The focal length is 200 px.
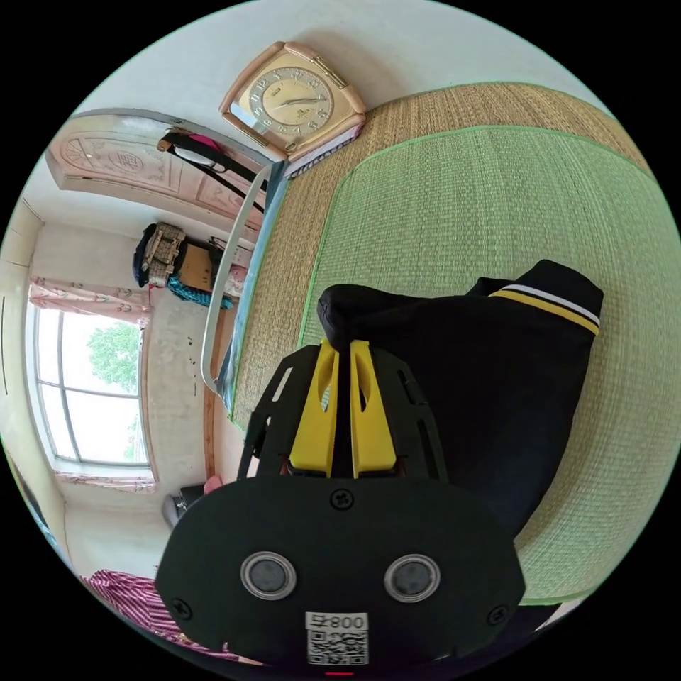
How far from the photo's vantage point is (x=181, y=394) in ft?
7.73

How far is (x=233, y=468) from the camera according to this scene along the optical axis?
2.28 meters

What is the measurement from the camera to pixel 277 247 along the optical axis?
23.02 inches

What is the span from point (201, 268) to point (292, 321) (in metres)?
2.08

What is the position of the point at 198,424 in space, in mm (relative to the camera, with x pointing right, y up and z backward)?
(-2329, -1239, -2567)

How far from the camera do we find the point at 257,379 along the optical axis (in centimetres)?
55.6

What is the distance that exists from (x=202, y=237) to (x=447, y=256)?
237.8cm

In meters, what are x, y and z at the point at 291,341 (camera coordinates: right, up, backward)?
(-0.129, 0.013, -0.473)

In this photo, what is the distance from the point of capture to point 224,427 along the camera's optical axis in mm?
2424

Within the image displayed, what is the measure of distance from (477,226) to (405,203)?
143 mm

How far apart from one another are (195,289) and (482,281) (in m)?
2.55

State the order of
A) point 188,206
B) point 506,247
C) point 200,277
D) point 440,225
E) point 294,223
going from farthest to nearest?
point 200,277, point 188,206, point 294,223, point 440,225, point 506,247

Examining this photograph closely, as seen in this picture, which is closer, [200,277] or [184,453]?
[200,277]

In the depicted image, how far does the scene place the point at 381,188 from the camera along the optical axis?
1.109 feet

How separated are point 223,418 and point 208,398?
46.8 cm

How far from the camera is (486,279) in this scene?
7.99 inches

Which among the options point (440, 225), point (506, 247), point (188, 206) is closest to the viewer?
point (506, 247)

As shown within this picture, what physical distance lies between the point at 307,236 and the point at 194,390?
3.12m

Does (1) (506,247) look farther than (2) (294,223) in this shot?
No

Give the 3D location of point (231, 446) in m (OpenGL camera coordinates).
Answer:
(-1.542, -1.356, -2.286)

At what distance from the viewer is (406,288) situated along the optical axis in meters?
0.30

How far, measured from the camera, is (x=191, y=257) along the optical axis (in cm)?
162.7

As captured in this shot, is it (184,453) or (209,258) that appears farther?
(184,453)
